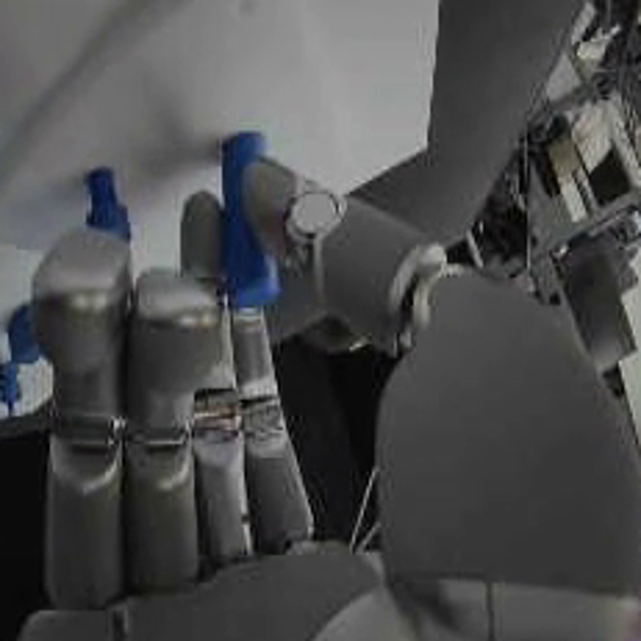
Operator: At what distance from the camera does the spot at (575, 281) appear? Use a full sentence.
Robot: Along the camera's viewing axis, the spot at (575, 281) is 43.2 inches out.
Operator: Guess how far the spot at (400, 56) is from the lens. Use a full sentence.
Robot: From the lens, the spot at (400, 56) is about 5.0 inches away.
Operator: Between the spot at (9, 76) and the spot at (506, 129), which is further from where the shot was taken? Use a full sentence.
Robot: Comparing the spot at (506, 129) with the spot at (9, 76), the object at greater depth is the spot at (506, 129).
